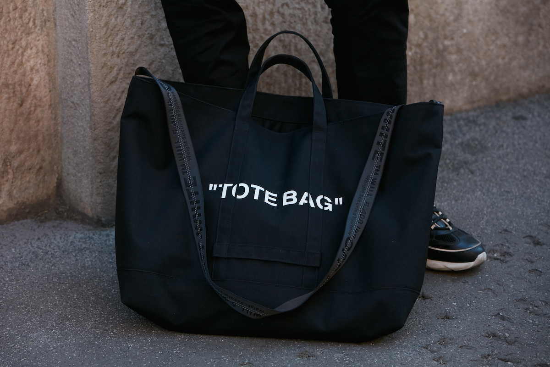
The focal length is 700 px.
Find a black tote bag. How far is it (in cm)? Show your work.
Location: (274, 208)
Edge pixels: (118, 197), (430, 221)
Apparent size = sqrt((430 - 118)**2 + (221 - 197)**2) = 313 px
True size ~ 49.0 cm
Depth = focal length * true size / apparent size = 700 * 49.0 / 313 = 109.6 cm
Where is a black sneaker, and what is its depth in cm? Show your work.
Location: (452, 246)
Edge pixels: (431, 228), (476, 265)
Apparent size = sqrt((476 - 431)**2 + (265 - 228)**2) = 58 px
True size ~ 10.7 cm
Depth = focal length * true size / apparent size = 700 * 10.7 / 58 = 129.1 cm
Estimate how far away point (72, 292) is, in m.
1.181
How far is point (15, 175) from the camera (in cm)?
139.3
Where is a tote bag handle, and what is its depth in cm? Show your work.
Location: (242, 145)
Edge pixels: (285, 56), (311, 282)
Apparent size = sqrt((311 - 285)**2 + (282 - 56)**2) = 227 px
True size ~ 36.9 cm
Depth = focal length * true size / apparent size = 700 * 36.9 / 227 = 113.8 cm
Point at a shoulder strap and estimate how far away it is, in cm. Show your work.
Location: (197, 197)
Edge pixels: (179, 171), (364, 226)
Apparent size = sqrt((364 - 179)**2 + (226 - 171)**2) = 193 px
True size ~ 30.4 cm
Depth = focal length * true size / apparent size = 700 * 30.4 / 193 = 110.3 cm
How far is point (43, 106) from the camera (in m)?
1.400
